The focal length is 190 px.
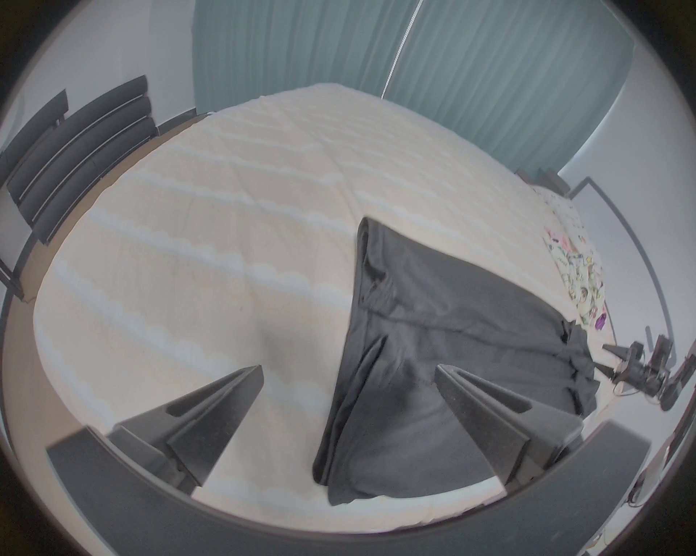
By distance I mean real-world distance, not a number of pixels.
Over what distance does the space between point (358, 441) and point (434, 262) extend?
17.3cm

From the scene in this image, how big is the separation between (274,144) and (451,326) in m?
0.352

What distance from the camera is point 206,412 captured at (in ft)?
0.152

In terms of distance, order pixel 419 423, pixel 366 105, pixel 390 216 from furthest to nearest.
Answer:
1. pixel 366 105
2. pixel 390 216
3. pixel 419 423

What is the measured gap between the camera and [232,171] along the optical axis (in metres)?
0.201

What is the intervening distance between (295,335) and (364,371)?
5.5 centimetres

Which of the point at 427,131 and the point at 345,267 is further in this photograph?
the point at 427,131

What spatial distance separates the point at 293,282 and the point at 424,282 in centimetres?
11.8

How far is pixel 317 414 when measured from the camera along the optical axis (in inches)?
4.17

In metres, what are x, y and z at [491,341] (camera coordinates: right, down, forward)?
(0.148, 0.065, 0.158)

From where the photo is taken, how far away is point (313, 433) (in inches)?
3.87

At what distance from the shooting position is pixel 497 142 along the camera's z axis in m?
1.024

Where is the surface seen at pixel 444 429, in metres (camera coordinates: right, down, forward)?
(0.076, 0.118, 0.111)

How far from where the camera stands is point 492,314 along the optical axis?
0.580ft

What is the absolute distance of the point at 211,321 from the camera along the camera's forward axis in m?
0.116

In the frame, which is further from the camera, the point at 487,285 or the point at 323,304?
the point at 487,285

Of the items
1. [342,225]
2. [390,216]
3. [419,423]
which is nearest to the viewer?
[419,423]

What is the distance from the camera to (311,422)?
0.102 m

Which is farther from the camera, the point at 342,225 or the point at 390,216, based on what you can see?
the point at 390,216

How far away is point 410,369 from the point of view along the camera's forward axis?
0.127 m

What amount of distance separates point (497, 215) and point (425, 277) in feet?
1.173

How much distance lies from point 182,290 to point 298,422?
0.130 meters

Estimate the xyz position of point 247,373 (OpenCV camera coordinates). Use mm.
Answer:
(-49, 47, 80)
